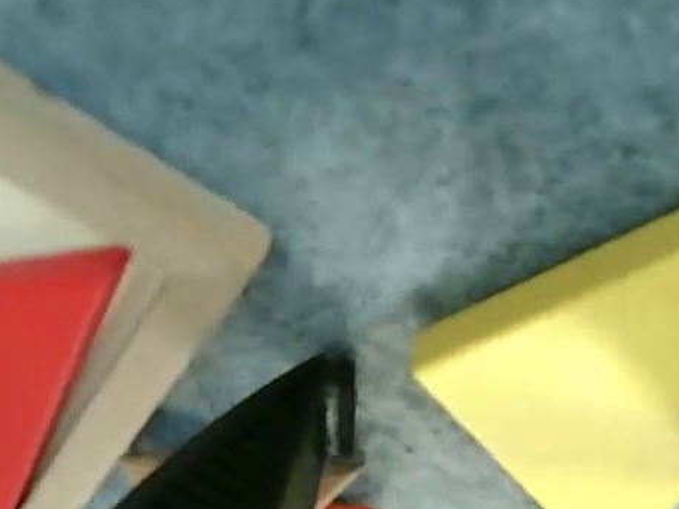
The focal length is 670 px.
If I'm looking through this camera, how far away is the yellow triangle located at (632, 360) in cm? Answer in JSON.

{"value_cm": 9.0}

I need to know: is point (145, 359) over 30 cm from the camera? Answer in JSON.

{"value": false}

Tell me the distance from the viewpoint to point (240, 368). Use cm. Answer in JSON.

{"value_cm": 12.1}

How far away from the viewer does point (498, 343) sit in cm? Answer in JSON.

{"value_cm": 9.3}

